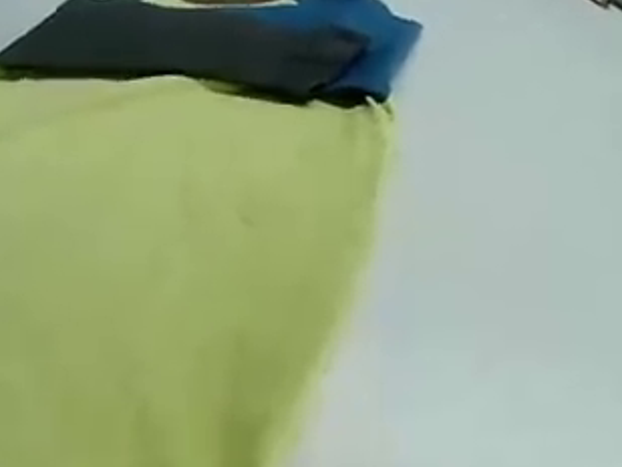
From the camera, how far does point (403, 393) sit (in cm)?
14.3

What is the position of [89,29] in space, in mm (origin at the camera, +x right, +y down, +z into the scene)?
(-173, -194, 309)

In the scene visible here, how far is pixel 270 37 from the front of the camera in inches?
11.14

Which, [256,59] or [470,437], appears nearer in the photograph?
[470,437]

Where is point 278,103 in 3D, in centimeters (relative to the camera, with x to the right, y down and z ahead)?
(-1.5, -7.6, 23.9)

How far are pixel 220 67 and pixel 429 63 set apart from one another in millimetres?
149

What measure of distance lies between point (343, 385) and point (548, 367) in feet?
0.301

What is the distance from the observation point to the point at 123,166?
20.5cm

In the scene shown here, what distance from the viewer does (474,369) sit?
0.495ft

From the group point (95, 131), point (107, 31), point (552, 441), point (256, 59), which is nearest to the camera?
point (552, 441)

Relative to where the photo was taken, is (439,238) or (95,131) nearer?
(439,238)

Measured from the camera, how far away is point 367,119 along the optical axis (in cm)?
22.8

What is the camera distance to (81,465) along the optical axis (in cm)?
11.5

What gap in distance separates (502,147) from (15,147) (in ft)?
0.968

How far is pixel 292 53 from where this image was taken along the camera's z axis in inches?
10.50

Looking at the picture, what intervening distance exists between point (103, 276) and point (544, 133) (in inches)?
11.06

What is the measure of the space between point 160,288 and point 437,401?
116 mm

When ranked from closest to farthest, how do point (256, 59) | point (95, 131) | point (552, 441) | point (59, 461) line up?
point (59, 461)
point (552, 441)
point (95, 131)
point (256, 59)

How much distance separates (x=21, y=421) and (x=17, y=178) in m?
0.147

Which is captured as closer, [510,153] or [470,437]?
[470,437]

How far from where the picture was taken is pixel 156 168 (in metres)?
0.204

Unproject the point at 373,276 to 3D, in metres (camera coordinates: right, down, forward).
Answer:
(0.025, 0.017, 0.172)

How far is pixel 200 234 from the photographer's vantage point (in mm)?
179
